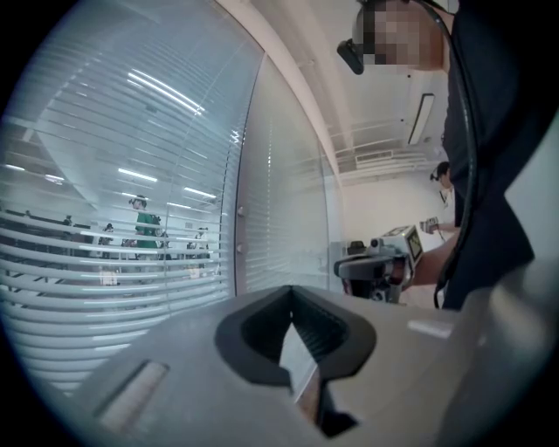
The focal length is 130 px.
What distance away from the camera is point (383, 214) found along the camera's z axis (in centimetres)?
280.1

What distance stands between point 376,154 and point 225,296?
3.712 meters

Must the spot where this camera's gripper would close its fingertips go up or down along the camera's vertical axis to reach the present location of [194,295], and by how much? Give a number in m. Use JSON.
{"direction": "down", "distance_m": 0.102}

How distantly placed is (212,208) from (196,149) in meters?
0.145

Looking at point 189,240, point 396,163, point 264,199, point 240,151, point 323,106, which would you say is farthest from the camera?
point 396,163

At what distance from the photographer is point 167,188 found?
202 millimetres

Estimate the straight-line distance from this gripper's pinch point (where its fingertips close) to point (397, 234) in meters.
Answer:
0.221

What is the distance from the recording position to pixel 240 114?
1.215 feet

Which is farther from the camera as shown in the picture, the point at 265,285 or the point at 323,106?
the point at 323,106

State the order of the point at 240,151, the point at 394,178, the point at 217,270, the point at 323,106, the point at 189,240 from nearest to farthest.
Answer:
the point at 189,240 → the point at 217,270 → the point at 240,151 → the point at 323,106 → the point at 394,178

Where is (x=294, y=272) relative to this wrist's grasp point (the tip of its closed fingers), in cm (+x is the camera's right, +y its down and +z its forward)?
(4.6, 19.0, 48.2)

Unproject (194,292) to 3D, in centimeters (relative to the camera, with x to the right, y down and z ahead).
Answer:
(-18.5, 15.0, 22.4)

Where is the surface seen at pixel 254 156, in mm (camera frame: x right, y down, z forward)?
(-98, -221, 421)

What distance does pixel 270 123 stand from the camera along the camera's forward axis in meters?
0.526

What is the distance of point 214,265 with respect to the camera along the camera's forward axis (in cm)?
27.3

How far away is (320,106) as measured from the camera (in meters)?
1.899

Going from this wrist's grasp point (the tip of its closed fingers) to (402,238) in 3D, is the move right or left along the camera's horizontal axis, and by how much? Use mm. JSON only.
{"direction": "right", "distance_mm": 198}

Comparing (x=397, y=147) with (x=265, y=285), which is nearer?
(x=265, y=285)

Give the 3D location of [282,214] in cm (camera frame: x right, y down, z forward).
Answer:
(-0.2, -2.8, 54.4)

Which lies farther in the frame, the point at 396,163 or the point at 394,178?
the point at 394,178

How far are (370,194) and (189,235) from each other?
383.7 centimetres

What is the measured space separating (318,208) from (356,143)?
279.4 centimetres

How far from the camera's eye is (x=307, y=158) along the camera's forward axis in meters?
0.925

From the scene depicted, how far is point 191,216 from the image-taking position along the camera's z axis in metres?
0.243

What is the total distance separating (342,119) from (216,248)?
3027 millimetres

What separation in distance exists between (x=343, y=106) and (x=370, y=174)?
5.443ft

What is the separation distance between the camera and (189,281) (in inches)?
8.75
